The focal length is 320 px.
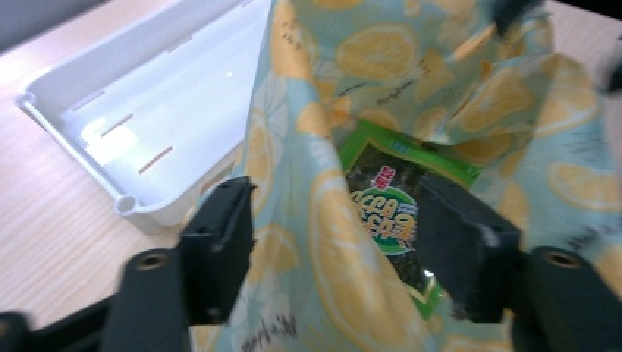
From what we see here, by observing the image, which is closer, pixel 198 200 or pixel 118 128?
pixel 198 200

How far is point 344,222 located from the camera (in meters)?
0.084

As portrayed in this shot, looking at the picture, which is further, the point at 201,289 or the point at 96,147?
the point at 96,147

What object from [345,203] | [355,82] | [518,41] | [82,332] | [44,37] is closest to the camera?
[82,332]

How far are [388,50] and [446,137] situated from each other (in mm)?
78

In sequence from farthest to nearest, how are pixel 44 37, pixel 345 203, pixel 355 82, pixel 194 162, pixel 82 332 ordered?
pixel 44 37 → pixel 194 162 → pixel 355 82 → pixel 345 203 → pixel 82 332

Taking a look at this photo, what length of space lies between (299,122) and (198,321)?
64 mm

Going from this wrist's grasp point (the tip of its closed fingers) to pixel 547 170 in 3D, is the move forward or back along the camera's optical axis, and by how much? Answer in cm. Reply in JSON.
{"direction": "forward", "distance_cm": 2.9}

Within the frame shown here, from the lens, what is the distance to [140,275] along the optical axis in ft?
0.204

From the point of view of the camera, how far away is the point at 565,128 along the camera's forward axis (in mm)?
141

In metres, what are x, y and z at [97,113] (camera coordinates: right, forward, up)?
(-0.204, 0.302, 0.060)

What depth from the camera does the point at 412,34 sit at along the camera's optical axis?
0.187 metres

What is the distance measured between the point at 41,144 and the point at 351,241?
0.332 m

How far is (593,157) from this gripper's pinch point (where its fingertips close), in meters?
0.110

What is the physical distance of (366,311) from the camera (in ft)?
0.243

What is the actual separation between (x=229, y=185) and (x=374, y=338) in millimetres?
56

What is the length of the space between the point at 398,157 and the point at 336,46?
95mm

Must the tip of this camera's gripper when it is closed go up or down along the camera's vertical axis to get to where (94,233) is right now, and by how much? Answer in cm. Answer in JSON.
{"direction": "down", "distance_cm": 3.6}

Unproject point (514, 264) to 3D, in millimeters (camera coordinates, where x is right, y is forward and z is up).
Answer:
(45, 70, -19)

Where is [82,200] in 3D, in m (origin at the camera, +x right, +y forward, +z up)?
(-0.183, 0.253, -0.019)

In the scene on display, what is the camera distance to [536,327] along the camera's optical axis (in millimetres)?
62

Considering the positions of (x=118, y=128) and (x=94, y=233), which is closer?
(x=94, y=233)

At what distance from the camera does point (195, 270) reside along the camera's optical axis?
0.233 ft

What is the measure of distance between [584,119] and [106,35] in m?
0.462

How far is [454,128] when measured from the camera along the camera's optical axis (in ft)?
0.723

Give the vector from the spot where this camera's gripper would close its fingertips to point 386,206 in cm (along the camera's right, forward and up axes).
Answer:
(4.3, 10.7, -1.3)

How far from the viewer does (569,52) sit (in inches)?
13.00
